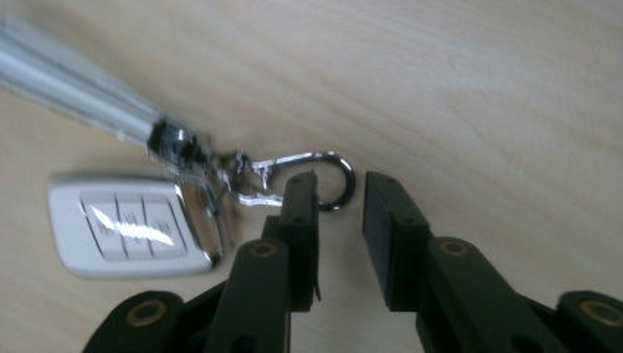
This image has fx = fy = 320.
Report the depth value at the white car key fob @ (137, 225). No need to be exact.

The depth is 11 cm.

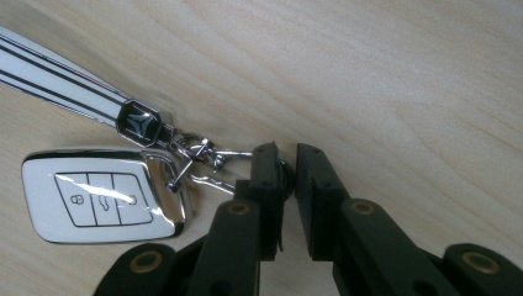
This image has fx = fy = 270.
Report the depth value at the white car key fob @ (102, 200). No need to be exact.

The depth is 10 cm.

